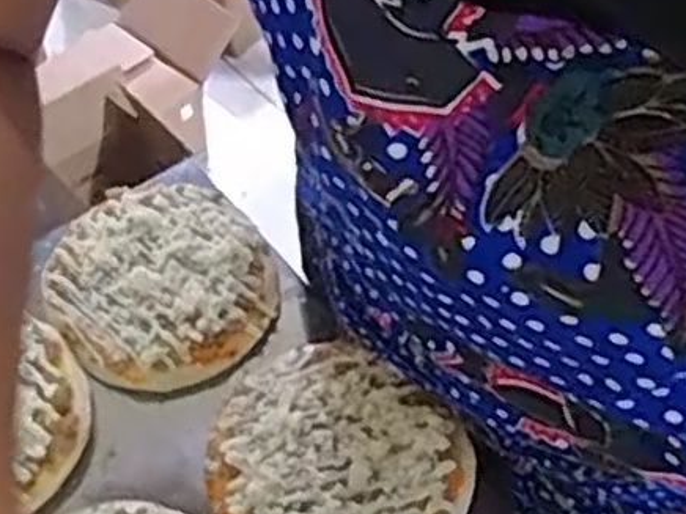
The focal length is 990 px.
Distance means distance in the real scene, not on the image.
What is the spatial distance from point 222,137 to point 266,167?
3.98 inches

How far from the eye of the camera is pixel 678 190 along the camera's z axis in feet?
0.685

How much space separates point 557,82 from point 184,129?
140.6 cm

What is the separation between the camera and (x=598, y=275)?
22.3cm

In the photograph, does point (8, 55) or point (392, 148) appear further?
point (8, 55)

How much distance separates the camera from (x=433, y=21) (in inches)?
7.95

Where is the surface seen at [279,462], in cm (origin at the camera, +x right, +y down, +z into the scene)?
(-3.7, 11.6, 55.2)

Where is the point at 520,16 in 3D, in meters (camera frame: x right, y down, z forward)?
(0.035, -0.047, 0.202)

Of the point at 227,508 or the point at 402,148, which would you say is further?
the point at 227,508

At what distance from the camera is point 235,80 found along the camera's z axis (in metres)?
1.917

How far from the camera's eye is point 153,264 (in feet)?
2.073

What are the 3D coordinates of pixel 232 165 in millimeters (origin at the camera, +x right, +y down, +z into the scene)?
(-213, -172, 1879)

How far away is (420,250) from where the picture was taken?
0.248 metres

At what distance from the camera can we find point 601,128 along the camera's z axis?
8.53 inches

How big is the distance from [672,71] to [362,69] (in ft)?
0.206

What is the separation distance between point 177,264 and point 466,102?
43.7 centimetres

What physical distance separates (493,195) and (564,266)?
23 millimetres

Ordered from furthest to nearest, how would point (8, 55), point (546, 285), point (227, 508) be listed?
point (227, 508) > point (8, 55) > point (546, 285)

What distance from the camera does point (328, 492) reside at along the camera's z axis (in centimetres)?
54.4

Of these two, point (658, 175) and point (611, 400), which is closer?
point (658, 175)

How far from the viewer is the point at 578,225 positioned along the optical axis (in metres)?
0.225

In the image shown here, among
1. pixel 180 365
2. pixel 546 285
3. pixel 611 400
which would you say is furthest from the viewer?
pixel 180 365
